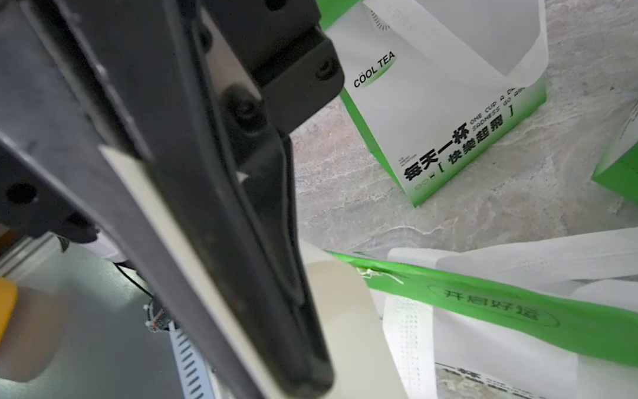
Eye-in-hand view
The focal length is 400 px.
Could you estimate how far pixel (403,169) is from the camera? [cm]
43.0 cm
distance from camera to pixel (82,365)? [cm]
61.7 cm
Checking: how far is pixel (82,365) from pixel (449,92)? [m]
0.627 m
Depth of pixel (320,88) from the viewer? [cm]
12.6 cm
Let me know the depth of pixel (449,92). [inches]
15.3 in
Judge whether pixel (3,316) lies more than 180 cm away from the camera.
Nope
